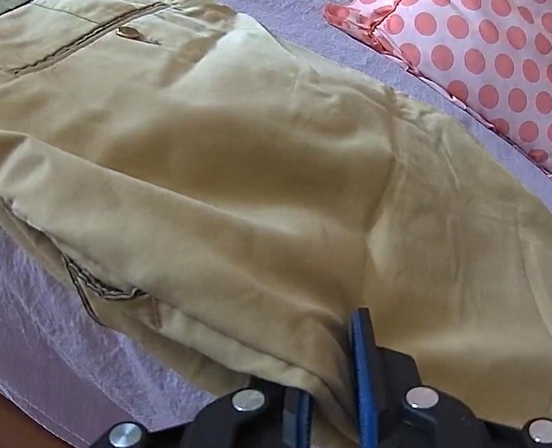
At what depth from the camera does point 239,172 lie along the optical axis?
0.14 metres

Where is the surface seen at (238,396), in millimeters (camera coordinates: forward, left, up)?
(79, 9, -37)

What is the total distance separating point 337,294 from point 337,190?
0.178 ft

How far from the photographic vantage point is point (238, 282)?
0.10 m

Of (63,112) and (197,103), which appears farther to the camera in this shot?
(197,103)

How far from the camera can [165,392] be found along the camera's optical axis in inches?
5.19

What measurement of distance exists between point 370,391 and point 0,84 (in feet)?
0.50

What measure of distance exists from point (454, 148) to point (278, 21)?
0.654 ft

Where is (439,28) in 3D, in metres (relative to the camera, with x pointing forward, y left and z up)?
(0.386, -0.178, 0.223)

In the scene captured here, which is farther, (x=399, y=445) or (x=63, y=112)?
(x=63, y=112)

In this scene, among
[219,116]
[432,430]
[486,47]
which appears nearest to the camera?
[432,430]

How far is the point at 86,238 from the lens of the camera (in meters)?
0.09

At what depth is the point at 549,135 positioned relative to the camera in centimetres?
40.1

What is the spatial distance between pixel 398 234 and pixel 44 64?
0.17 m

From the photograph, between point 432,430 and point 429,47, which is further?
point 429,47

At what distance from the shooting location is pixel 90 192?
0.328ft

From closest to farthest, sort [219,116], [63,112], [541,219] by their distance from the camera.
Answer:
[63,112] < [219,116] < [541,219]

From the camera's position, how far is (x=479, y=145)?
274mm

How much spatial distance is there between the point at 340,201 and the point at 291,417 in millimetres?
103

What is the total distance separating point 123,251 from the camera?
0.09 meters

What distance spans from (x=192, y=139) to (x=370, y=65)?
281mm

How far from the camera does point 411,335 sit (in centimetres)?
14.4

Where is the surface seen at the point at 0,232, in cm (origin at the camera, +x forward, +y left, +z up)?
(12.2, 10.2, -0.3)
